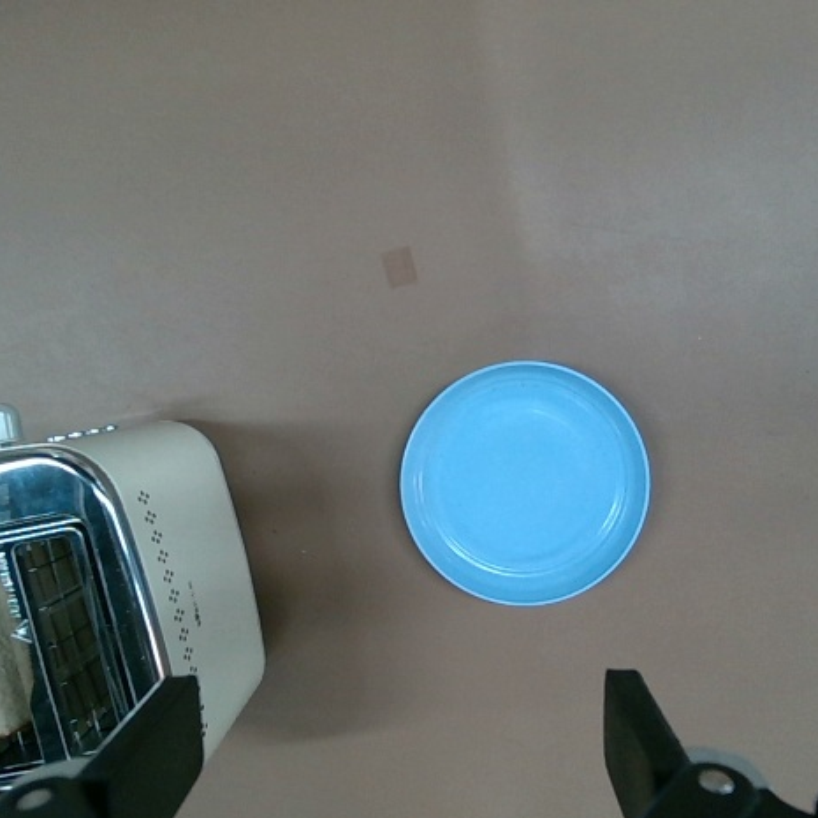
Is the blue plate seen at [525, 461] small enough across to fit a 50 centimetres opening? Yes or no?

Yes

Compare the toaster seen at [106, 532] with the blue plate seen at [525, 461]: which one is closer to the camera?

The toaster

